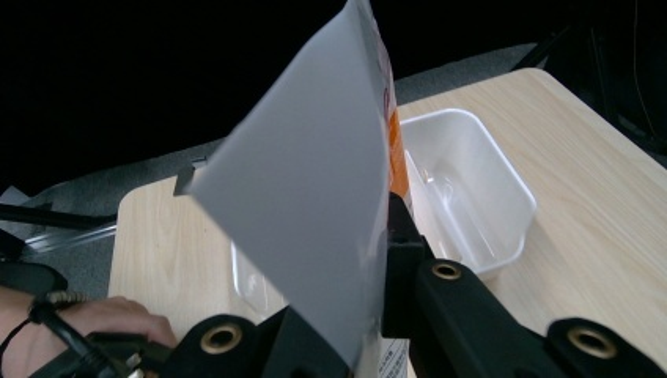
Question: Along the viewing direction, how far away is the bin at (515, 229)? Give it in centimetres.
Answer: Around 28.6 centimetres

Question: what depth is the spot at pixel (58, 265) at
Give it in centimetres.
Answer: Around 120.2 centimetres

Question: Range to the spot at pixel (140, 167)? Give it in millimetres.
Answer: Around 1394 millimetres

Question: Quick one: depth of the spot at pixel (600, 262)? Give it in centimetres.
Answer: Around 31.2 centimetres

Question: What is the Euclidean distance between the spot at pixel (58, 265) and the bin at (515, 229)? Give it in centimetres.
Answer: Around 147.0 centimetres

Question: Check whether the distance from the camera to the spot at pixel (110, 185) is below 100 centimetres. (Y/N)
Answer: N

